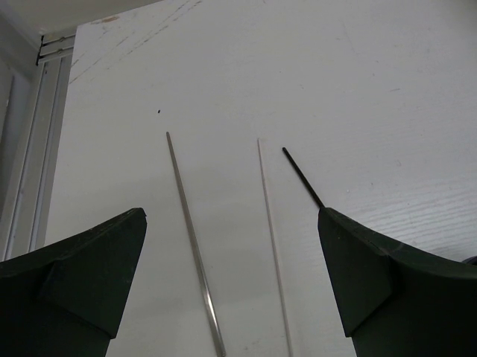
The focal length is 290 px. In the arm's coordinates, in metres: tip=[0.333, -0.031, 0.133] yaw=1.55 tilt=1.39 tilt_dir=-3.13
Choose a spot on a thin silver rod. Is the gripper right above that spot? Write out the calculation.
Thin silver rod: at (201, 271)
Spot straight below the gripper: (259, 265)
Offset right in the picture: about -0.053 m
Offset up in the picture: about -0.003 m
Picture right, in the arm's axes = (cos(yaw), sin(yaw)) = (cos(1.55), sin(1.55)) = (0.021, 1.000)
Picture up, in the arm's axes = (-sin(yaw), cos(yaw)) = (-1.000, 0.021)
Move = offset right * picture right + offset up * picture up = -0.053 * (0.021, 1.000) + (-0.003) * (-1.000, 0.021) = (0.002, -0.053) m
New position = tip + move = (0.333, -0.031) + (0.002, -0.053) = (0.335, -0.084) m
Distance to move = sqrt(0.002^2 + (-0.053)^2) = 0.053 m
Lined up (within 0.02 m)? 0.053 >= 0.02, so no
